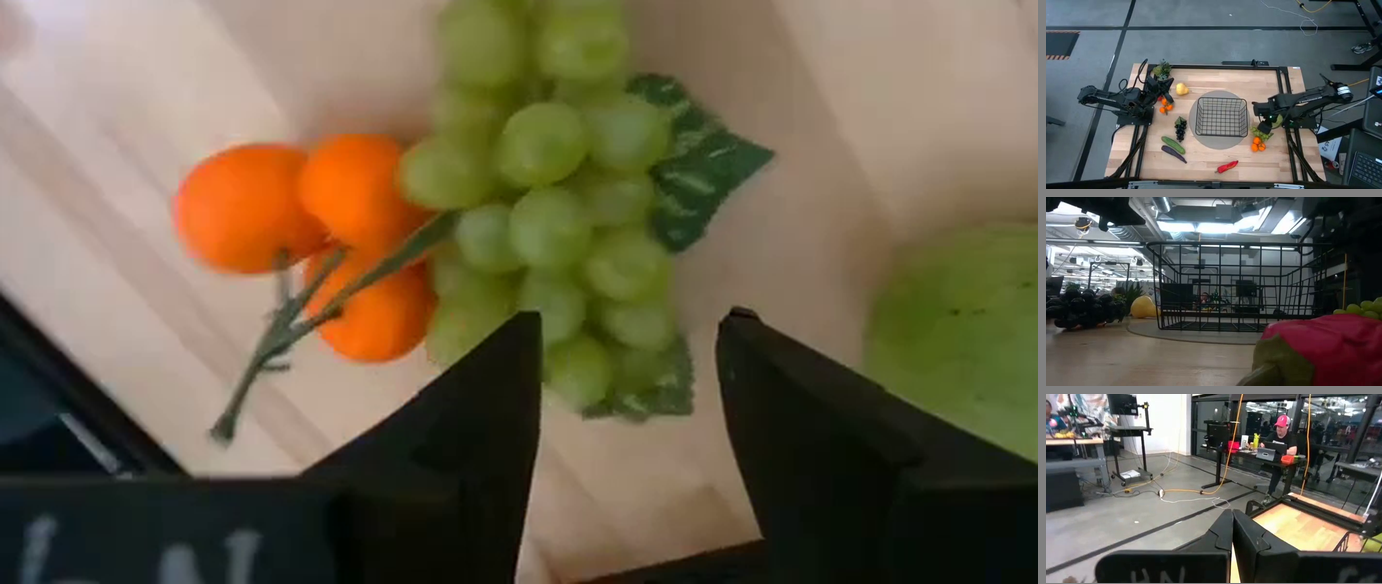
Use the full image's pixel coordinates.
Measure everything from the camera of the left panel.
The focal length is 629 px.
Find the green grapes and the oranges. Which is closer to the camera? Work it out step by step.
Green grapes: at (541, 177), depth: about 14.0 cm
Oranges: at (311, 218), depth: about 18.4 cm
Comparison: 14.0 < 18.4
Closer: green grapes
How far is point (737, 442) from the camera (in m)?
0.098
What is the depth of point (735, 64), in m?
0.165
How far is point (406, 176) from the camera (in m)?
0.148
